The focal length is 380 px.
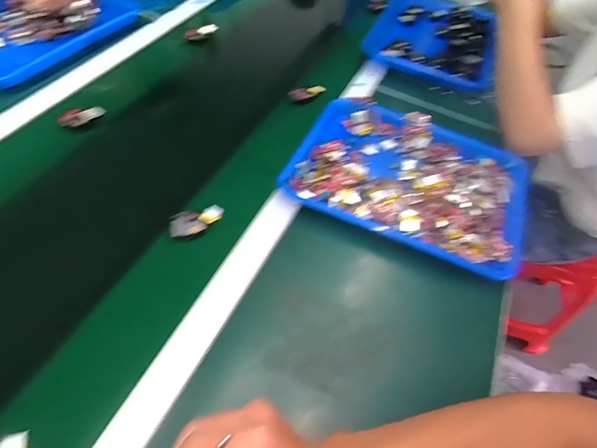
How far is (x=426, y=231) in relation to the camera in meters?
0.49

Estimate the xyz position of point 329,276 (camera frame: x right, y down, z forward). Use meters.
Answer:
(0.039, 0.065, 0.473)

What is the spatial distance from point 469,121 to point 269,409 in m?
0.61

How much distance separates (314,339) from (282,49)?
186.6 centimetres

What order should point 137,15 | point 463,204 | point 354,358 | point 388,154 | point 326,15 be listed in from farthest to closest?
point 326,15 → point 137,15 → point 388,154 → point 463,204 → point 354,358

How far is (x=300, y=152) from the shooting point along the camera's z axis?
0.57m

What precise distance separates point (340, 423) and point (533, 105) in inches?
21.36

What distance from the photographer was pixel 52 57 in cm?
73.0

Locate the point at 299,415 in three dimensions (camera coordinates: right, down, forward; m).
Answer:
(0.002, 0.190, 0.376)

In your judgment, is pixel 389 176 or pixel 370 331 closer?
pixel 370 331

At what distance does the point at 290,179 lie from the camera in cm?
53.2

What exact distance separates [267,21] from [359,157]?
156.4cm

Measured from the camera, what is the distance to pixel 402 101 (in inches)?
28.19

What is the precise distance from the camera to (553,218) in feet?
2.48

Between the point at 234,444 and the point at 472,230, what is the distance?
40.5cm

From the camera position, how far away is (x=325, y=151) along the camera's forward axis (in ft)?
1.92

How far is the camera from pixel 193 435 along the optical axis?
0.28m

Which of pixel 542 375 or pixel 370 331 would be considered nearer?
pixel 370 331

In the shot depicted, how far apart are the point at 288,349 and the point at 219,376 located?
0.07 metres

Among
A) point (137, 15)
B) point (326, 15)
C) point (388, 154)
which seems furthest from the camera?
point (326, 15)

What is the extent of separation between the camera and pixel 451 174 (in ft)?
1.85

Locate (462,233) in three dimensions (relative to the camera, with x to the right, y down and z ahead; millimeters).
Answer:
(223, 13, 501)

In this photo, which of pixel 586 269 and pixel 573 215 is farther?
pixel 586 269
